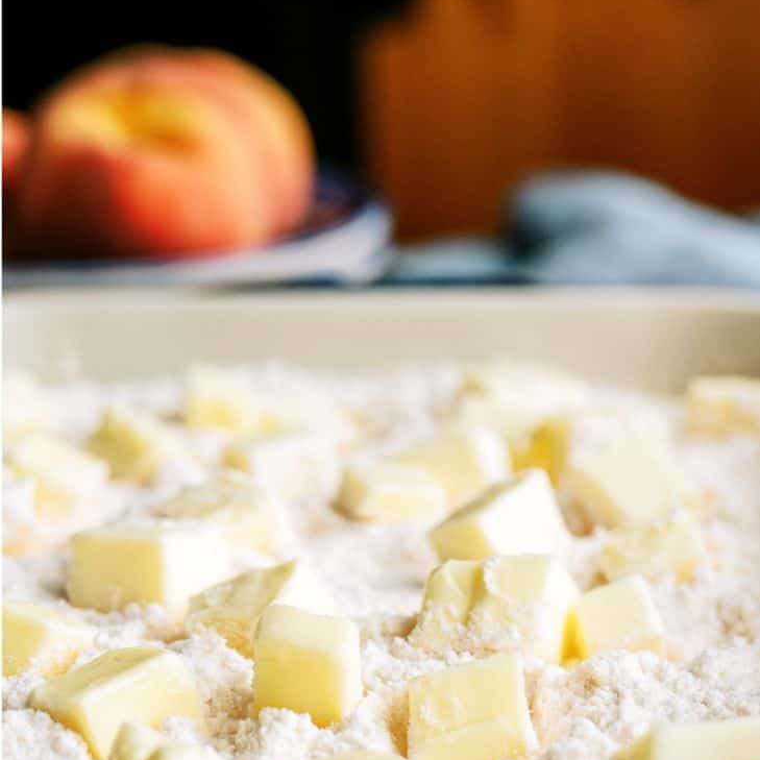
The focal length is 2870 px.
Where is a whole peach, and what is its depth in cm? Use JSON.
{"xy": [164, 161], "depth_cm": 75.5}
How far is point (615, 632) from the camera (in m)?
0.528
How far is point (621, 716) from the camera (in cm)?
50.0
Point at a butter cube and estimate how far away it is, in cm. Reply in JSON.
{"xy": [708, 752], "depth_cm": 47.1}
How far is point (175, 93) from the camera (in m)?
0.787
